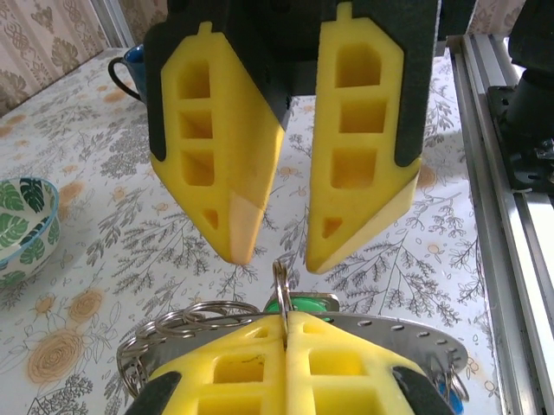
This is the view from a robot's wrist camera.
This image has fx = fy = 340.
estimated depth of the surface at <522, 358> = 22.1cm
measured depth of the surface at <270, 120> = 12.5cm
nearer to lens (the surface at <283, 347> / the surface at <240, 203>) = the surface at <283, 347>
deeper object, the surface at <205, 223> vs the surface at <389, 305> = the surface at <389, 305>
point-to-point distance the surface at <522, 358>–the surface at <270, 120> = 23.1cm
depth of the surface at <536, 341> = 22.6cm
